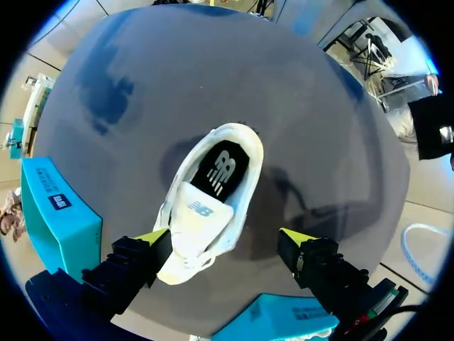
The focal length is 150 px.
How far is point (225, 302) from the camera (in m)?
0.27
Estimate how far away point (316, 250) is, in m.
0.06
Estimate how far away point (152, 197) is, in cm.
24.7
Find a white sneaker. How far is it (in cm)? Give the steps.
Location: (203, 209)
Endpoints: (170, 188), (244, 221)
Size in pixels = √((244 − 170)² + (221 − 188)²) = 81 px
True size ≈ 8.9 cm
Distance from the camera = focal length × true size ÷ size in pixels = 150 × 8.9 ÷ 81 = 16.5 cm
